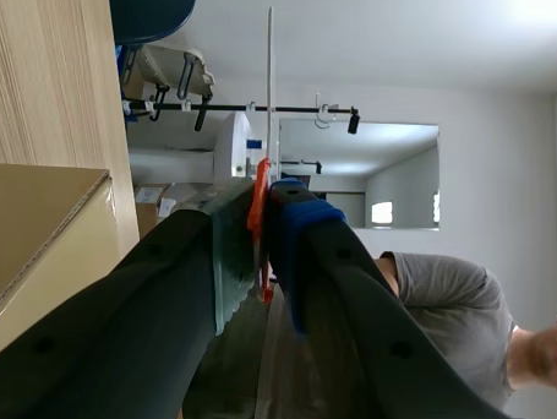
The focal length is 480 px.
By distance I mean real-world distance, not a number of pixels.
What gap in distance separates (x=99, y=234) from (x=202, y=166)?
2.114 metres

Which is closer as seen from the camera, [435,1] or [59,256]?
[59,256]

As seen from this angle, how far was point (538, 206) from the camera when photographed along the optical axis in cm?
241.6

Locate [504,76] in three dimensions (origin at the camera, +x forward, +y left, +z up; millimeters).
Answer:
(2228, -1104, 647)

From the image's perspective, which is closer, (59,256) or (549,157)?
(59,256)

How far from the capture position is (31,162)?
34.2 centimetres

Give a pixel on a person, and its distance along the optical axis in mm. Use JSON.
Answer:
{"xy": [454, 311], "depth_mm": 923}

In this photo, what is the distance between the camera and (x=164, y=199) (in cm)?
211.0

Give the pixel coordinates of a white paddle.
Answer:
[271,72]

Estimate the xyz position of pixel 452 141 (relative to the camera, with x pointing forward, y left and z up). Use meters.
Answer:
(2.450, -0.914, 0.357)

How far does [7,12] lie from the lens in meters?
0.300

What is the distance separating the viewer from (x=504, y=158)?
2.428m

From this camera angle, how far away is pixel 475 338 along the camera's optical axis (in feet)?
2.985

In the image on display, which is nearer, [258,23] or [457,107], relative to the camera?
[258,23]

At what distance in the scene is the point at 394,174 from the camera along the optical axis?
2885mm

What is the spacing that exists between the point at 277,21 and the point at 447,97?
3.648ft

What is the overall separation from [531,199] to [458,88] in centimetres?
69.4

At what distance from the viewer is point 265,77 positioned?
241.9 centimetres

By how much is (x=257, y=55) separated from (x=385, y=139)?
35.28 inches
